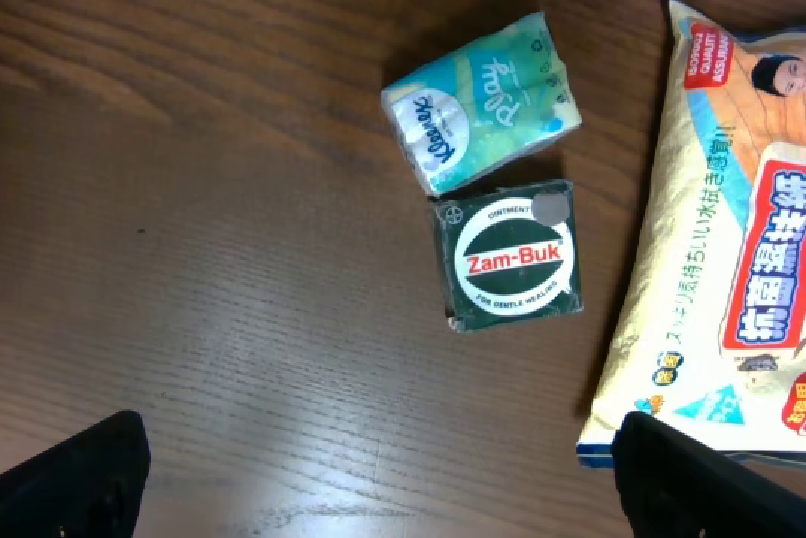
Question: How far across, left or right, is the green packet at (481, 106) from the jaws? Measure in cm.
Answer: 4.4 centimeters right, approximately.

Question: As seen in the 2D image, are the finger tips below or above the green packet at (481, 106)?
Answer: The finger tips appear below the green packet at (481, 106) in the 2D image.

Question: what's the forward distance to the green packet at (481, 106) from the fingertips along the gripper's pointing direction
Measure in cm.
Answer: Approximately 14.2 centimeters.

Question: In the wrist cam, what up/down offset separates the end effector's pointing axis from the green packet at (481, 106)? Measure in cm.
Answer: 4.4 centimeters up.

